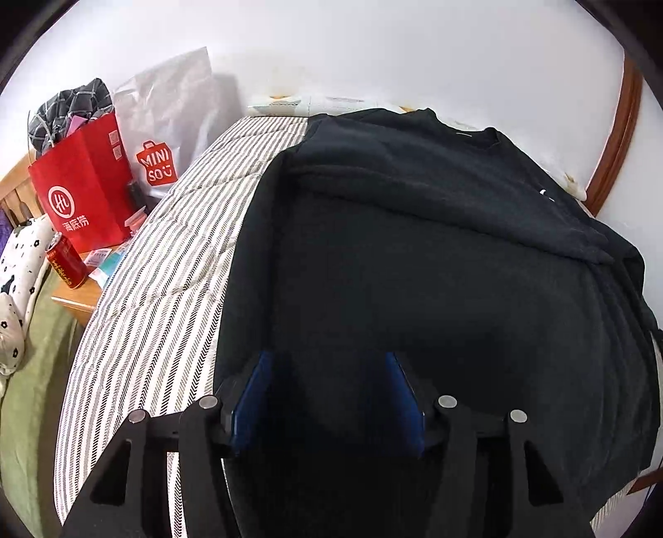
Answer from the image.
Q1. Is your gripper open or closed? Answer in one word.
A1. Open

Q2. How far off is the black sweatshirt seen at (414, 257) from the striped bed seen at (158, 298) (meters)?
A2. 0.185 m

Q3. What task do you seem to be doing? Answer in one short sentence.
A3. I seem to be folding or handling a black garment laid out on a bed.

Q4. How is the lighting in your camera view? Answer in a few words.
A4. Bright, with a clear image

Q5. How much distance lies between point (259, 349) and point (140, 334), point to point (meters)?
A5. 0.088 m

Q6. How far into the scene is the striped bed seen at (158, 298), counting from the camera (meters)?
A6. 0.149 m

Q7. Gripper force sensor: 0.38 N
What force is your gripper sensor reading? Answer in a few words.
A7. 0.38 N

